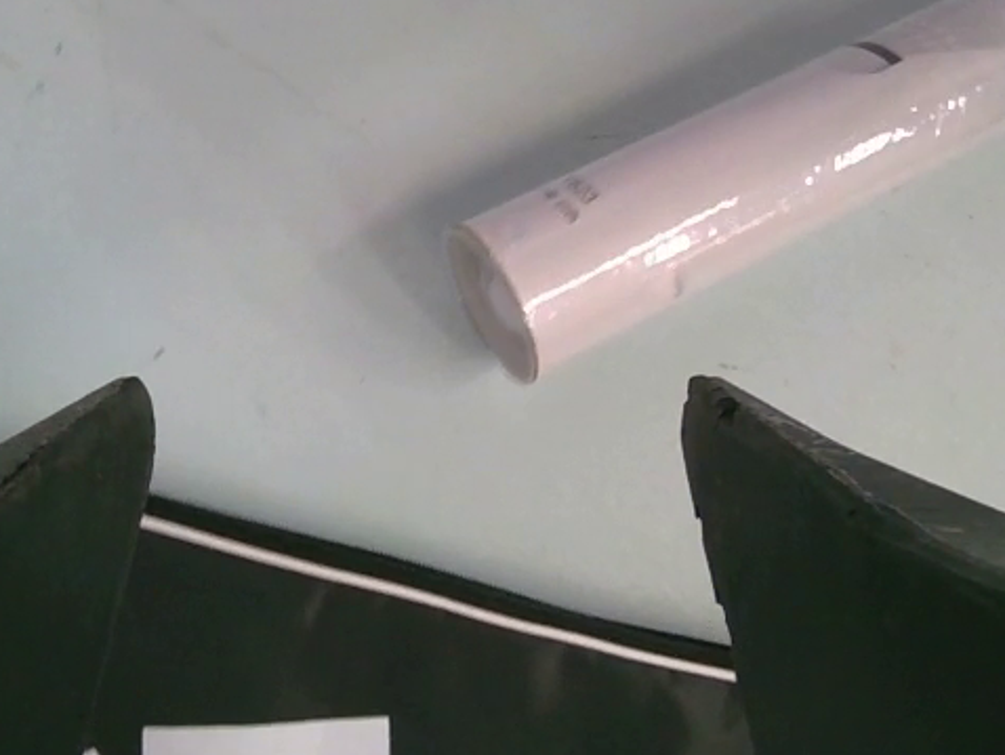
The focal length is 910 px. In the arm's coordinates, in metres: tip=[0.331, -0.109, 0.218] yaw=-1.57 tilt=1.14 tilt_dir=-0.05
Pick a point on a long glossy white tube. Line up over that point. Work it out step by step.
Long glossy white tube: pixel (610, 242)
Where the gripper would land: (367, 471)
Offset right in the image ~ 0.083 m
Offset up in the image ~ 0.076 m
Image right, in the arm's axes = (cos(yaw), sin(yaw)) = (cos(-1.57), sin(-1.57)) = (0.001, -1.000)
Image up, in the arm's axes = (-sin(yaw), cos(yaw)) = (1.000, 0.001)
Move = offset right * image right + offset up * image up = 0.083 * (0.001, -1.000) + 0.076 * (1.000, 0.001) = (0.076, -0.083) m
Target = tip + move = (0.331, -0.109) + (0.076, -0.083) = (0.407, -0.192) m
Length of the move = sqrt(0.076**2 + (-0.083)**2) = 0.113 m
Lined up already (within 0.02 m)? 0.113 >= 0.02, so no
